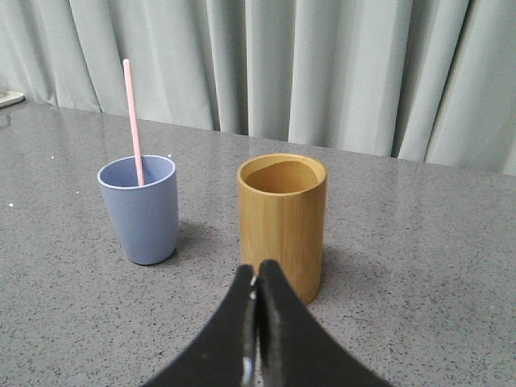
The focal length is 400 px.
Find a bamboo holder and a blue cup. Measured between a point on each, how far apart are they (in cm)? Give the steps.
Bamboo holder: pixel (282, 185), depth ~ 39.5 cm
Blue cup: pixel (142, 211), depth ~ 39.4 cm
Difference across the image ~ 14.2 cm
Depth difference = 39.5 - 39.4 = 0.1 cm
Straight-line distance = sqrt(difference across the image**2 + depth difference**2) = sqrt(14.2**2 + 0.1**2) = 14.2 cm
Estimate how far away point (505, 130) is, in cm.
61.7
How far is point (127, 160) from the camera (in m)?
0.440
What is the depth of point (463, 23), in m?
0.572
